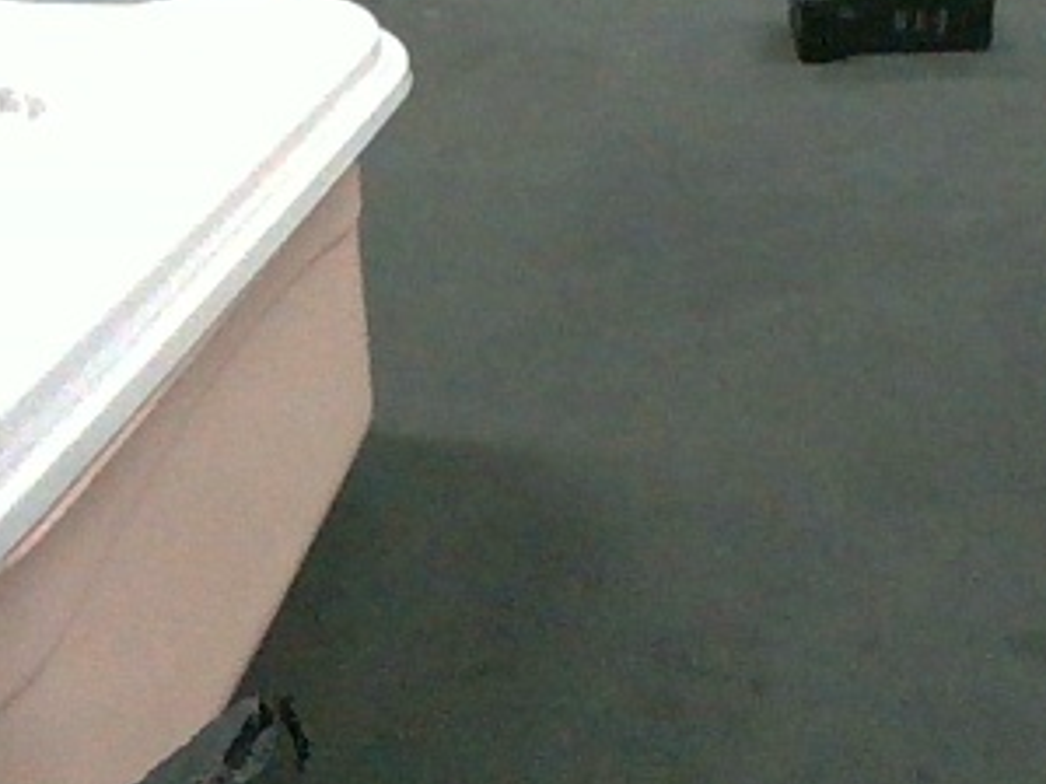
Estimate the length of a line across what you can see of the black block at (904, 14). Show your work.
Actual size ≈ 14.7 cm
Endpoints: (788, 14), (995, 14)
Apparent size = 995 - 788 = 207 px
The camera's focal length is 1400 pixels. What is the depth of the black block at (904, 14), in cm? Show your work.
Distance = focal length * actual size / apparent size = 1400 * 14.7 / 207 = 99.4 cm
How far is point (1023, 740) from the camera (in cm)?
40.3
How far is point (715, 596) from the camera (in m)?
0.458
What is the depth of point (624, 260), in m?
0.684
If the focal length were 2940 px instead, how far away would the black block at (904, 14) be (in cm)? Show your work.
Distance = focal length * actual size / apparent size = 2940 * 14.7 / 207 = 208.8 cm
